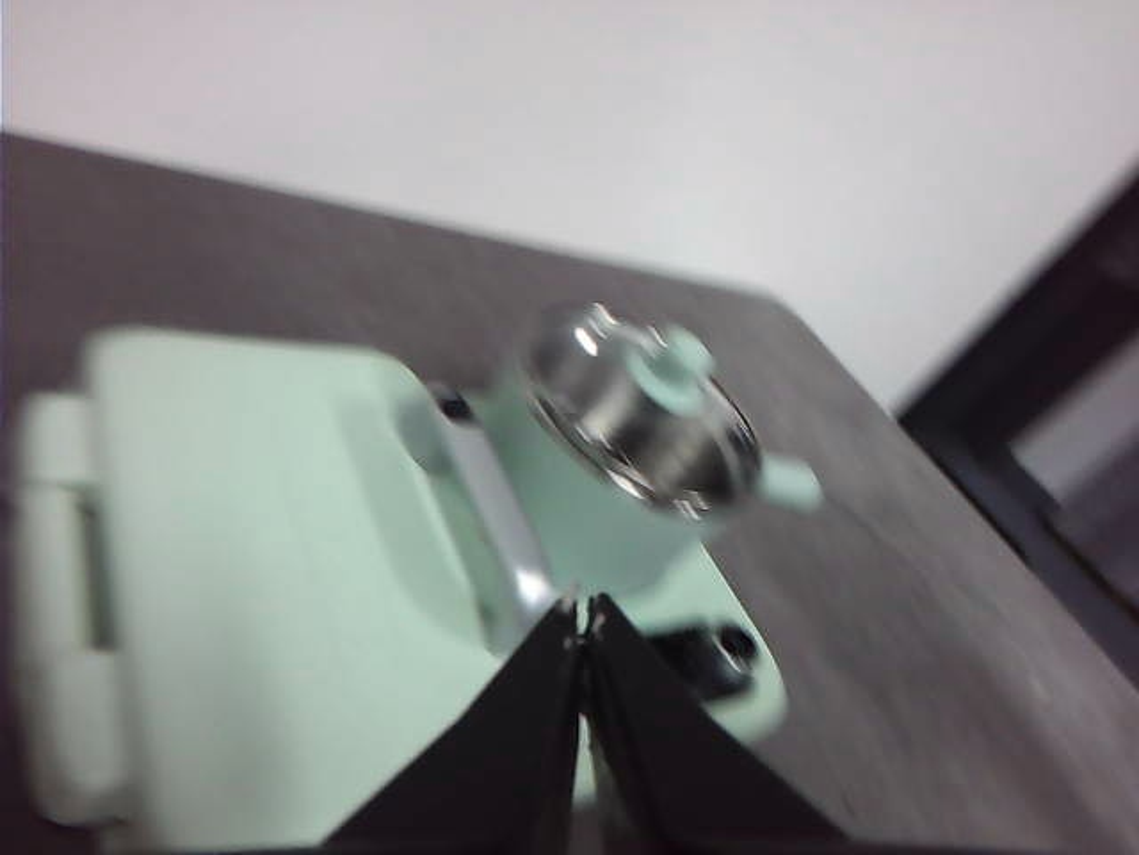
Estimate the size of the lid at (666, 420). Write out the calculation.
True size ≈ 15.4 cm
Edges: (547, 316), (749, 493)
Size in the image = √((749 - 547)² + (493 - 316)²) = 269 px
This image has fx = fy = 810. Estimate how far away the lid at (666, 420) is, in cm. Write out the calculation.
Distance = focal length × true size / size in the image = 810 × 15.4 / 269 = 46.4 cm
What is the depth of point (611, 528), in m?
0.408
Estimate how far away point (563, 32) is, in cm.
72.1
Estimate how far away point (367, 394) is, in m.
0.434
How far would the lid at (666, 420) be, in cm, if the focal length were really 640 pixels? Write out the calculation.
Distance = focal length × true size / size in the image = 640 × 15.4 / 269 = 36.6 cm
